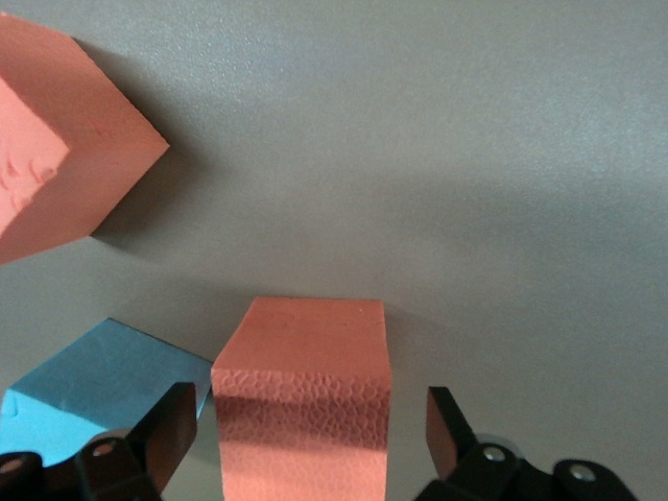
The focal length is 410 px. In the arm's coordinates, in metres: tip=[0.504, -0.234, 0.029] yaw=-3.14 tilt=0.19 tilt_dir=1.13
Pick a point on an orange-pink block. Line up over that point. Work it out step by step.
Orange-pink block: at (303, 380)
Where the gripper would land: (311, 407)
Error right in the picture: about 0.001 m
Error up in the picture: about 0.028 m
Picture right, in the arm's axes = (cos(yaw), sin(yaw)) = (cos(-3.14), sin(-3.14)) = (-1.000, -0.002)
Picture up, in the arm's axes = (-sin(yaw), cos(yaw)) = (0.002, -1.000)
Move = error right * picture right + error up * picture up = 0.001 * (-1.000, -0.002) + 0.028 * (0.002, -1.000) = (-0.001, -0.028) m
Target = tip + move = (0.504, -0.234) + (-0.001, -0.028) = (0.503, -0.262) m
Length of the move = sqrt((-0.001)^2 + (-0.028)^2) = 0.028 m
Lined up before moving (within 0.02 m)? 0.028 >= 0.02, so no
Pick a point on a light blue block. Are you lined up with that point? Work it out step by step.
Light blue block: at (98, 386)
Where the gripper would land: (311, 407)
Error right in the picture: about -0.087 m
Error up in the picture: about 0.010 m
Picture right, in the arm's axes = (cos(yaw), sin(yaw)) = (cos(-3.14), sin(-3.14)) = (-1.000, -0.002)
Picture up, in the arm's axes = (-sin(yaw), cos(yaw)) = (0.002, -1.000)
Move = error right * picture right + error up * picture up = -0.087 * (-1.000, -0.002) + 0.010 * (0.002, -1.000) = (0.087, -0.010) m
Target = tip + move = (0.504, -0.234) + (0.087, -0.010) = (0.591, -0.244) m
Length of the move = sqrt(0.087^2 + (-0.010)^2) = 0.088 m
Lined up (within 0.02 m)? 0.088 >= 0.02, so no
